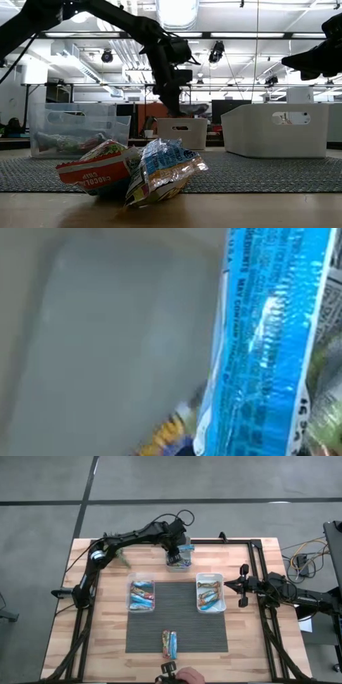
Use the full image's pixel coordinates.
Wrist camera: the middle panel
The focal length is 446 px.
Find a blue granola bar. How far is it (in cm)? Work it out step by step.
Pixel: (268, 343)
Edge pixels: (213, 363), (304, 380)
Size in the image = sqrt((304 - 213)^2 + (380 - 363)^2) = 93 px
Actual size: about 1.7 cm
Depth = focal length * actual size / size in the image = 446 * 1.7 / 93 = 8.2 cm
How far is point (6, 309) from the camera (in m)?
0.183
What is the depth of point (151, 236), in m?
0.198
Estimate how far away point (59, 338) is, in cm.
20.7
